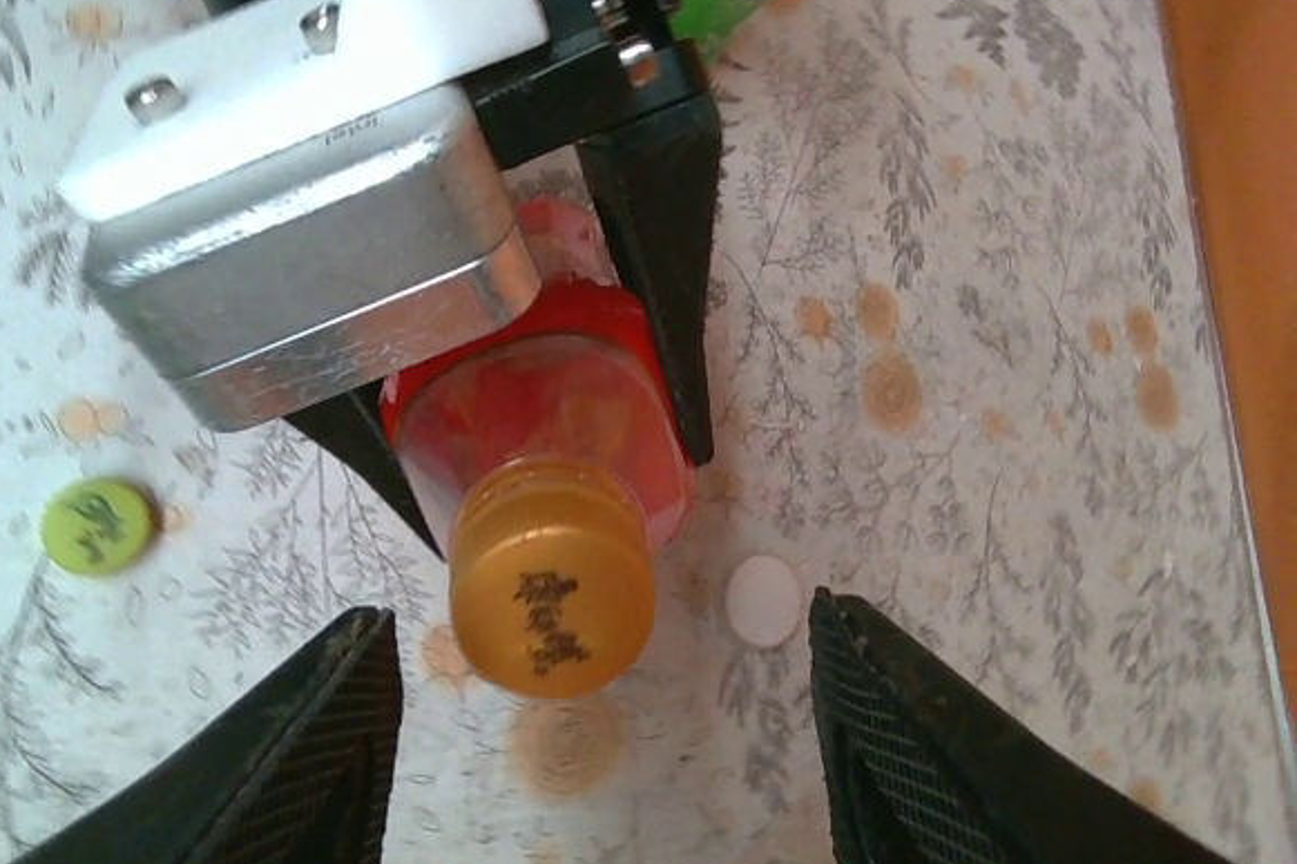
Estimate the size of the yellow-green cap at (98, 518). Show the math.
Physical size: about 2.9 cm
Edges: (98, 478), (98, 574)
Apparent size = 574 - 478 = 96 px
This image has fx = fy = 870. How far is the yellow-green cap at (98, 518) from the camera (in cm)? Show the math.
Distance from the camera = focal length * physical size / apparent size = 870 * 2.9 / 96 = 26.3 cm
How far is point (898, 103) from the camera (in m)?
0.46
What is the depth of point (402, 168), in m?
0.08
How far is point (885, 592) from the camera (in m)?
0.40
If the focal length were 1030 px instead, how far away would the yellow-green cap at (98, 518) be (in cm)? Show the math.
Distance from the camera = focal length * physical size / apparent size = 1030 * 2.9 / 96 = 31.1 cm
